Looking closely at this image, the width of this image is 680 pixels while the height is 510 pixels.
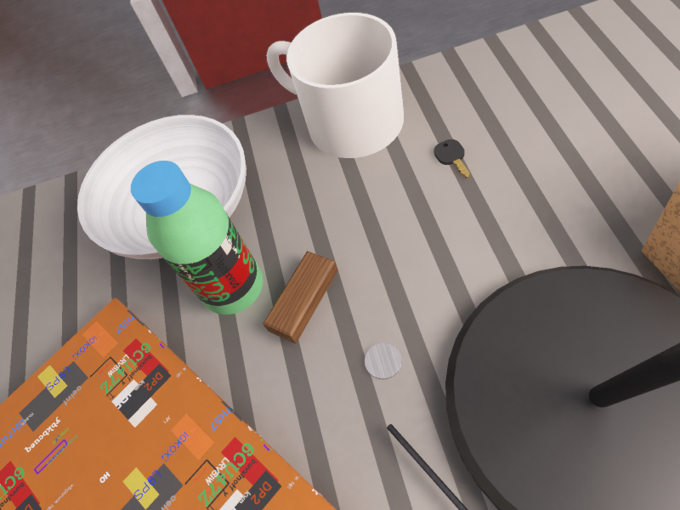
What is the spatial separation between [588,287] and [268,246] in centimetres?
22.6

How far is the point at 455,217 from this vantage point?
16.04 inches

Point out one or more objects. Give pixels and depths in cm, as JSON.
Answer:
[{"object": "coin", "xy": [382, 360], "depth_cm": 35.8}, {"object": "block", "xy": [301, 297], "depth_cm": 37.7}, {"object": "mug", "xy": [342, 59], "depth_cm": 46.6}, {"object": "bowl", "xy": [149, 143], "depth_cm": 47.0}]

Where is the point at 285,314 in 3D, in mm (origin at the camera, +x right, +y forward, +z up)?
(-37, 372, -40)

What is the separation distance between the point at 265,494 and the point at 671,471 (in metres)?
0.216

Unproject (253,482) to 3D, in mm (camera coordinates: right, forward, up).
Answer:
(-50, 317, -131)

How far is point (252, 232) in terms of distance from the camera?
433mm

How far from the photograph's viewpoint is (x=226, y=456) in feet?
1.075

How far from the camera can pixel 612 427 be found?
0.300 m

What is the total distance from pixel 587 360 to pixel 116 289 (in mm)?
337

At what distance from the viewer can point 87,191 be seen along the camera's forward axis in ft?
1.440

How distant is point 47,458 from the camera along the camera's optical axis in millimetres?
347

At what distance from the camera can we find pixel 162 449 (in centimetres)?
33.7

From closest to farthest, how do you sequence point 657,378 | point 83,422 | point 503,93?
point 657,378
point 83,422
point 503,93

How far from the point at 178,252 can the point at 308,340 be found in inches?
4.27

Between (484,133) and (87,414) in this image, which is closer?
(87,414)

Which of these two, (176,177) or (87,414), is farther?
(87,414)

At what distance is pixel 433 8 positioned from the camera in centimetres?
172.2
